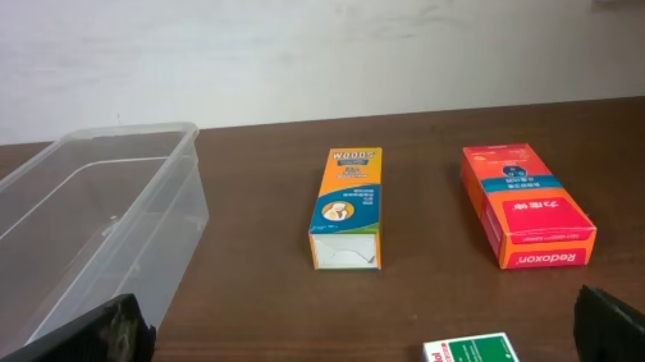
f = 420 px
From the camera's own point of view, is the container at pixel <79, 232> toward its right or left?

left

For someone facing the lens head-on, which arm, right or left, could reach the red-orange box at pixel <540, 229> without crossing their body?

left

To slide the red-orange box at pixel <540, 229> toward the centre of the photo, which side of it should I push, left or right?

right

